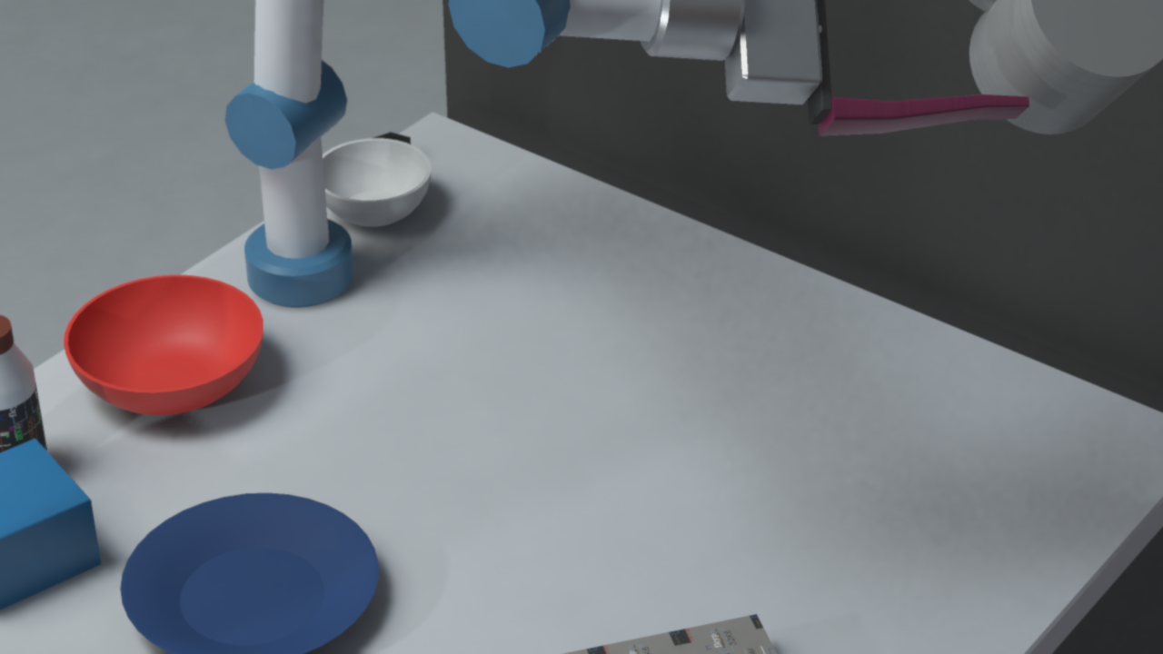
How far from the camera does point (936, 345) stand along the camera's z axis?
1.762 meters

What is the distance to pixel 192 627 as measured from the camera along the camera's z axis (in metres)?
1.523

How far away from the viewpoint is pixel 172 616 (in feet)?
5.005

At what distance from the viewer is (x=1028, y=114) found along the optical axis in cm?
142.9

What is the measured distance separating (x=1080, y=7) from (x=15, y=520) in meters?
0.713

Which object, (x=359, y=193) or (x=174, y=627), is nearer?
(x=174, y=627)

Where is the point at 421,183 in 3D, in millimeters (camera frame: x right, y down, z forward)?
(-122, -108, 1864)

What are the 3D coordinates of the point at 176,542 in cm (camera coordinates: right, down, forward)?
(-25.9, 13.8, 157.2)

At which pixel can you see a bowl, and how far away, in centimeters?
(374, 181), 192.1 centimeters

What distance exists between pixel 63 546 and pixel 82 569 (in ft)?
0.089

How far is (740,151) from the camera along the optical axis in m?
1.872

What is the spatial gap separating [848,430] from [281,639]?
424 millimetres

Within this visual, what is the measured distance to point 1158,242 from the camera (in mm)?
1672

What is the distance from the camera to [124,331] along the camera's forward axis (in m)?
1.748

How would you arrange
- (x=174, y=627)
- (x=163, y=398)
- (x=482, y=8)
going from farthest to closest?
(x=163, y=398) → (x=174, y=627) → (x=482, y=8)

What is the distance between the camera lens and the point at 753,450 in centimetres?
166.7

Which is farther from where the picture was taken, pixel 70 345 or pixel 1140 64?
pixel 70 345

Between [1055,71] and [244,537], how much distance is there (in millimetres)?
594
